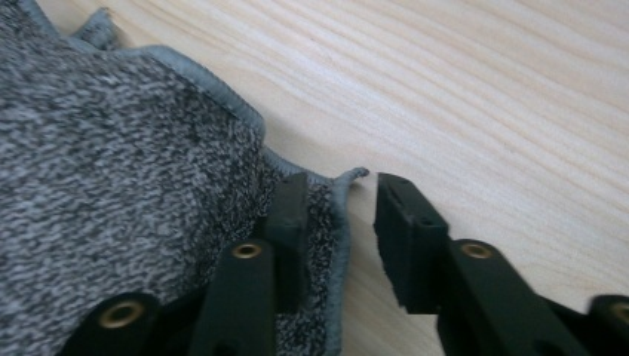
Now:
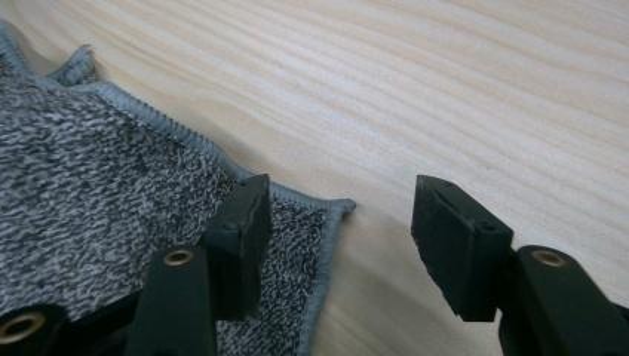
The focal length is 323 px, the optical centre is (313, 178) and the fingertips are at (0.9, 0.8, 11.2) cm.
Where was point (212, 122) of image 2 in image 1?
[244, 91]
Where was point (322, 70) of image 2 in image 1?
[354, 45]
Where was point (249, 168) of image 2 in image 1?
[284, 147]
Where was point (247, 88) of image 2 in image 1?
[278, 58]
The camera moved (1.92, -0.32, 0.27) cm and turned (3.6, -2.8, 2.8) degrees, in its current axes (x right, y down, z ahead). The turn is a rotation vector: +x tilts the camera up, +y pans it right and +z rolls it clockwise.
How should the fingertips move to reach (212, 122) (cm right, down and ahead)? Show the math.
Match in image 1: (244, 91)
Lens distortion: small
Without the rotation = (244, 91) rotated by (-3.6, 2.8, -2.8) degrees = (258, 116)
Parallax in x = 258 − 212 = 46 px
Pixels from centre = 258 − 313 = -55 px
Depth = (focal length × move right − pixels from centre × move ahead) / parallax = (323 × 1.92 − (-55) × 0.27) / 46 = (620.16 − (-14.85)) / 46 = 635.01 / 46 = 13.8 cm
Right of the camera = (x − centre x) × depth / focal length = (212 − 313) × 13.8 / 323 = -4.3 cm
Down from the camera = (y − centre y) × depth / focal length = (122 − 178) × 13.8 / 323 = -2.4 cm
Offset = (right, down, depth) − fingertips = (-4.3, -2.4, 13.8) − (0.9, 0.8, 11.2) = (-5.2, -3.2, 2.6) cm
Between the fingers? no
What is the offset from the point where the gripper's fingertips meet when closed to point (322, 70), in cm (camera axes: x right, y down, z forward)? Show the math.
Match in image 1: (354, 45)
Lens distortion: small
Without the rotation = (354, 45) rotated by (-3.6, 2.8, -2.8) degrees = (363, 65)
Parallax in x = 363 − 322 = 41 px
Pixels from centre = 363 − 313 = 50 px
Depth = (focal length × move right − pixels from centre × move ahead) / parallax = (323 × 1.92 − 50 × 0.27) / 41 = (620.16 − 13.5) / 41 = 606.66 / 41 = 14.8 cm
Right of the camera = (x − centre x) × depth / focal length = (322 − 313) × 14.8 / 323 = 0.4 cm
Down from the camera = (y − centre y) × depth / focal length = (70 − 178) × 14.8 / 323 = -4.9 cm
Offset = (right, down, depth) − fingertips = (0.4, -4.9, 14.8) − (0.9, 0.8, 11.2) = (-0.5, -5.7, 3.6) cm
Between the fingers? no
